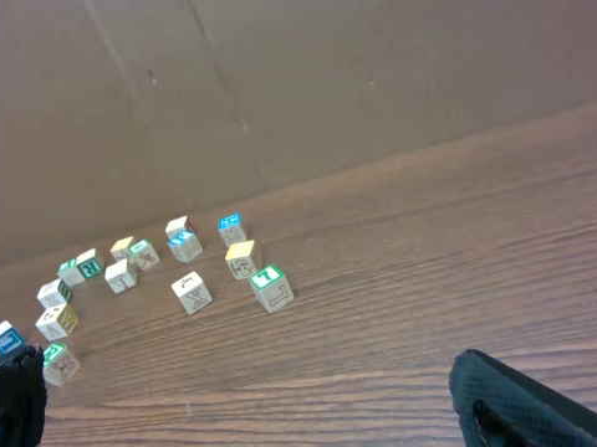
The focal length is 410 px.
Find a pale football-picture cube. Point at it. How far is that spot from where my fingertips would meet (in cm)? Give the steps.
Where the fingertips would meet: pixel (259, 369), depth: about 9.5 cm
Pale football-picture cube: pixel (190, 289), depth: about 43.1 cm
Ahead = object depth - fingertip depth = 43.1 - 9.5 = 33.6 cm
Right of the fingertips: about -7.4 cm
Down from the fingertips: about 3.8 cm
Straight-line distance = sqrt(ahead^2 + right^2 + down^2) = sqrt(33.6^2 + (-7.4)^2 + 3.8^2) = 34.6 cm
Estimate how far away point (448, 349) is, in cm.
28.7
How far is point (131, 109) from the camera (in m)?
0.63
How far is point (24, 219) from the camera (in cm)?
78.7
